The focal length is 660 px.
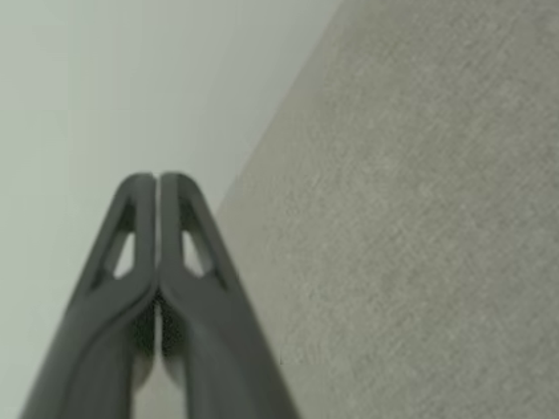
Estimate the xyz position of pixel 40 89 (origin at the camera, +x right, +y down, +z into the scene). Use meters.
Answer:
(-0.246, -0.124, 0.640)

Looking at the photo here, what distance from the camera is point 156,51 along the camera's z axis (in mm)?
640

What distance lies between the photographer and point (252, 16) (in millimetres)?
637

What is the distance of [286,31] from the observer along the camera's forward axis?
25.76 inches

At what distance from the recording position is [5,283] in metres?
0.786

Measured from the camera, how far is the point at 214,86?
26.63 inches

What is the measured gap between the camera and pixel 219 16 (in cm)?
63.0

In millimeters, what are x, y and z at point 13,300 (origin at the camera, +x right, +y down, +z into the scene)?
(-341, 120, 807)

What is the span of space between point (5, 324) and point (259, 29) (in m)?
0.510

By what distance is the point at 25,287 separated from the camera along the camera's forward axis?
0.797m

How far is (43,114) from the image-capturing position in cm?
65.8

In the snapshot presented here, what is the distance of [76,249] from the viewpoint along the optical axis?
77.0 cm

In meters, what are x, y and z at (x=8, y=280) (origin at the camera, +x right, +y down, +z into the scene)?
(-0.339, 0.092, 0.784)
